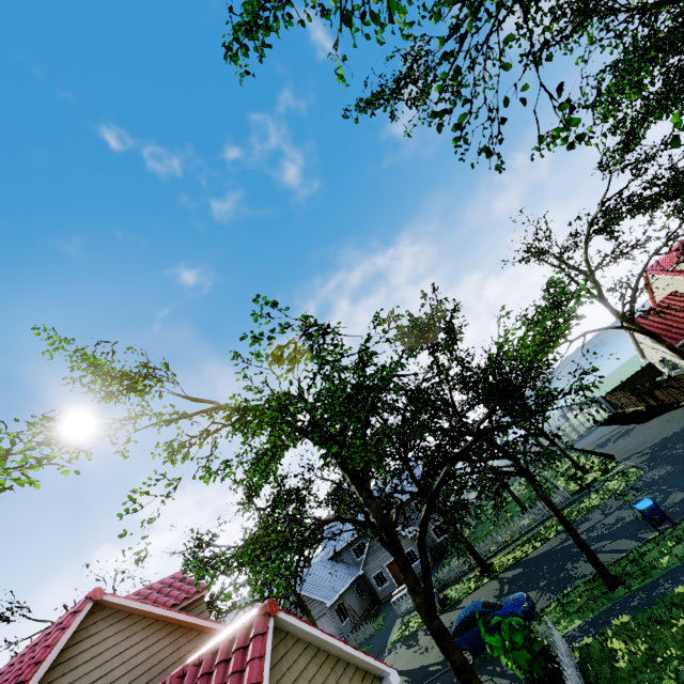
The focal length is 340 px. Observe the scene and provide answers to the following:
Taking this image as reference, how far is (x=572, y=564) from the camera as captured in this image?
653 inches

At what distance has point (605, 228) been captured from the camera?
2872 centimetres

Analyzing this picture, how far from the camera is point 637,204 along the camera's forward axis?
24266mm

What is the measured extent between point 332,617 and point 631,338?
126ft

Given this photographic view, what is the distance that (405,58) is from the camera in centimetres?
2448

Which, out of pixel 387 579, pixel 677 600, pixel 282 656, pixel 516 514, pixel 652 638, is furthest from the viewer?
pixel 387 579

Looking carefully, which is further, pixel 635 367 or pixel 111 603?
pixel 635 367

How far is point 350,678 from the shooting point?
8555 millimetres

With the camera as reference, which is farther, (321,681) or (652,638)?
(652,638)

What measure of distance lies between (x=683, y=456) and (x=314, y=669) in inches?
877

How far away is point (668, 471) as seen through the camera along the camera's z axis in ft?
60.4

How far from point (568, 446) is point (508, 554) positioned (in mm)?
19254

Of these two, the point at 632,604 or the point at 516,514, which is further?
the point at 516,514

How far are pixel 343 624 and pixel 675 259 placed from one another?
4362 cm

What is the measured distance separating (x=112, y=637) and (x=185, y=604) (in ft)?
9.09

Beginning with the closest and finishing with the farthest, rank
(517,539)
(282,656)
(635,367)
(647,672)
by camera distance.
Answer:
1. (282,656)
2. (647,672)
3. (517,539)
4. (635,367)

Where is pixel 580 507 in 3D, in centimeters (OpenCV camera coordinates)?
(1542, 1066, 2208)

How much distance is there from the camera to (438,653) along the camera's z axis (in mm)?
17766

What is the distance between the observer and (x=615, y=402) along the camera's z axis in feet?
132

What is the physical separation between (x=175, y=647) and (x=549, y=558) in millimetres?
18667

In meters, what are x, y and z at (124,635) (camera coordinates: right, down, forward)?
(-6.25, 8.42, 9.82)

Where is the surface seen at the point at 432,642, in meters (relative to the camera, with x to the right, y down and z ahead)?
(5.11, 17.03, 19.36)

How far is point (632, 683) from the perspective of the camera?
8.86 m
